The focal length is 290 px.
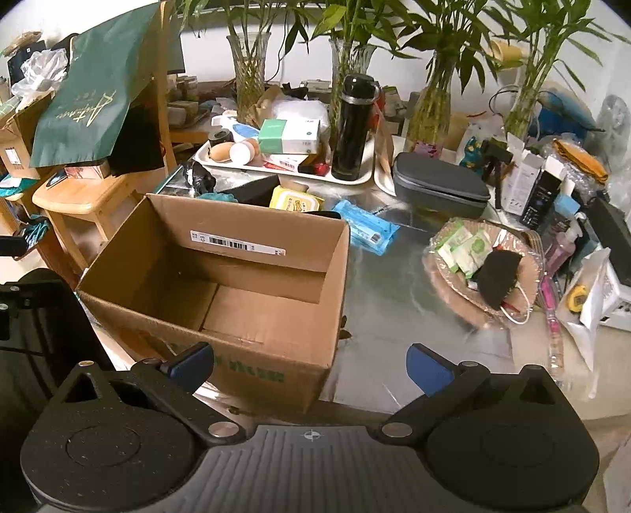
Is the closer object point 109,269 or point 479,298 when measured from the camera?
point 109,269

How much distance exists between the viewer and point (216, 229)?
0.346m

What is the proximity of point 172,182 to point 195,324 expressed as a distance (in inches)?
15.55

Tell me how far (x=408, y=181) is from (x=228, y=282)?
377 millimetres

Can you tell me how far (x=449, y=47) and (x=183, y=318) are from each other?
2.412 ft

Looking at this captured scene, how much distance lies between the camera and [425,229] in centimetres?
56.2

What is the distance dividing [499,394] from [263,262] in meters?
0.328

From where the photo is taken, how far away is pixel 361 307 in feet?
1.467

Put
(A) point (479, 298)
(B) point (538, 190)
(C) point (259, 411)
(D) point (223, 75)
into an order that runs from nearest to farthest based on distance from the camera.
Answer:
(C) point (259, 411), (A) point (479, 298), (B) point (538, 190), (D) point (223, 75)

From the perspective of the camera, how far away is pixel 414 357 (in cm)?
12.4

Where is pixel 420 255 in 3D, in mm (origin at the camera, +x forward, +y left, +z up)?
(518, -200, 34)

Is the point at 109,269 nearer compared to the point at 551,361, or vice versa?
the point at 109,269

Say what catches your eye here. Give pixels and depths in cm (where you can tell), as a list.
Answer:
- cardboard box (252, 347)
- blue soft pack (367, 227): 53.0 cm

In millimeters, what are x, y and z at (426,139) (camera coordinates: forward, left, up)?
(649, -285, 337)

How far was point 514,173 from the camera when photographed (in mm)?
537

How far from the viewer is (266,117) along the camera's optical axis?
670 mm

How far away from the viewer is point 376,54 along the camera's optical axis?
0.892 metres

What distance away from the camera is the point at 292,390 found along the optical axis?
0.263 m
